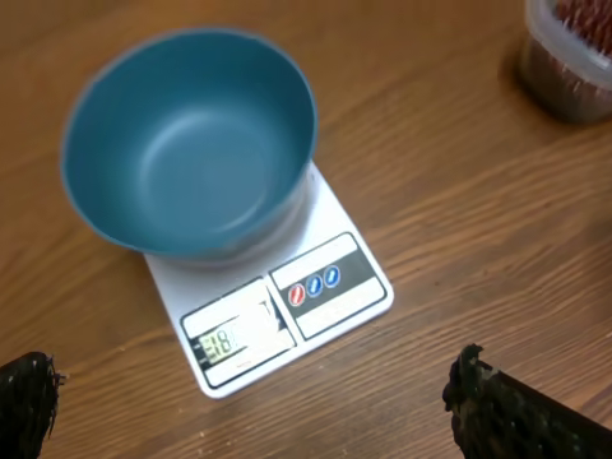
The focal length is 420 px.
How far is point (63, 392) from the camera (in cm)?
31.2
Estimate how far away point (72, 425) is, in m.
0.302
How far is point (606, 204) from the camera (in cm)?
30.9
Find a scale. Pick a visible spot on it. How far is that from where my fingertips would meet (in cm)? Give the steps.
Where the fingertips would meet: at (253, 377), depth ~ 9.5 cm
Scale: at (258, 307), depth ~ 29.6 cm
Ahead = object depth - fingertip depth = 29.6 - 9.5 = 20.1 cm
Right of the fingertips ~ 0.1 cm
Down from the fingertips ~ 2.2 cm
Total distance = sqrt(ahead**2 + right**2 + down**2) = sqrt(20.1**2 + 0.1**2 + 2.2**2) = 20.2 cm
